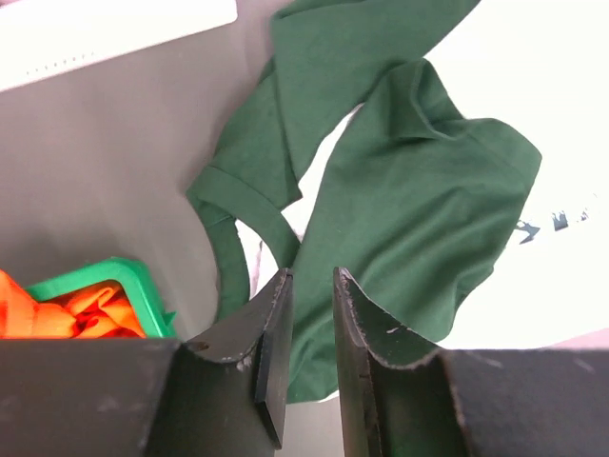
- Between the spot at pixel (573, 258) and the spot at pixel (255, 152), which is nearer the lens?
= spot at pixel (255, 152)
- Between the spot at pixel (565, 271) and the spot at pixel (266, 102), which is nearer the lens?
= spot at pixel (266, 102)
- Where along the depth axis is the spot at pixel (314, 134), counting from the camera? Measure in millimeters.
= 275
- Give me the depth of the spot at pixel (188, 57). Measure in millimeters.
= 274
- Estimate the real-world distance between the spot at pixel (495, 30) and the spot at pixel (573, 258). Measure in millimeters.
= 217
